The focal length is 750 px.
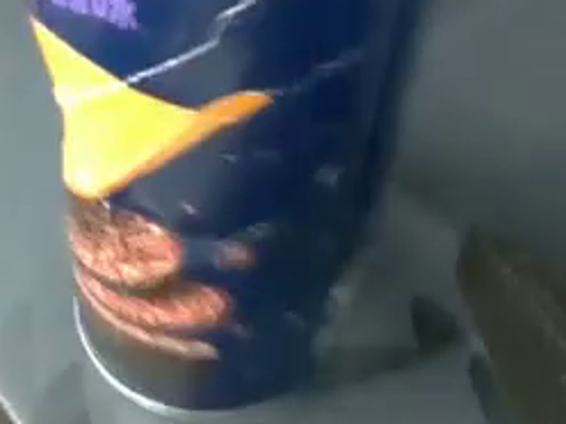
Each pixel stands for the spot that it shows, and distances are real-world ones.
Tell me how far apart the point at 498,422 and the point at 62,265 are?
123 mm

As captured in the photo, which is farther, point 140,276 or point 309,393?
point 309,393

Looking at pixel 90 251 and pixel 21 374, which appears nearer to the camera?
pixel 90 251

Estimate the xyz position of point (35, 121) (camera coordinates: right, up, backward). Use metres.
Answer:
(-0.086, 0.032, -0.253)

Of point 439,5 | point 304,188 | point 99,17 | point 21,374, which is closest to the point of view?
point 99,17

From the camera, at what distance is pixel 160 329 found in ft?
0.508

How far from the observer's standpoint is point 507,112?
272 millimetres

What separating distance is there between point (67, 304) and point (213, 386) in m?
0.058

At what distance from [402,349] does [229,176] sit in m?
0.108

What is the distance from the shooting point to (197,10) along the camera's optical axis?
0.299ft

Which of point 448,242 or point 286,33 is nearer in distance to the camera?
point 286,33

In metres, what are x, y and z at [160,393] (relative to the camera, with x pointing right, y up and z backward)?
(-0.030, -0.044, -0.179)

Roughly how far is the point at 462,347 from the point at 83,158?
0.126 metres

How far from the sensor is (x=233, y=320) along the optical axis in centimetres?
15.0

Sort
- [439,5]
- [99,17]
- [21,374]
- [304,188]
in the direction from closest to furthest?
[99,17], [304,188], [21,374], [439,5]

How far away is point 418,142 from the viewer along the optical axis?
26.0 centimetres

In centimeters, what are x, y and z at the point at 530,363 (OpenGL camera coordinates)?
(3.3, -2.1, -10.9)

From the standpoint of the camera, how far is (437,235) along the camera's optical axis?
235mm

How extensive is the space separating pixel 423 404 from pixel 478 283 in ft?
0.272

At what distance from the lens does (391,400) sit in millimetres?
198

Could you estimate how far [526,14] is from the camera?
1.001ft

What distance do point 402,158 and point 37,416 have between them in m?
0.140

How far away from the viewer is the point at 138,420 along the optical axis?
185 millimetres
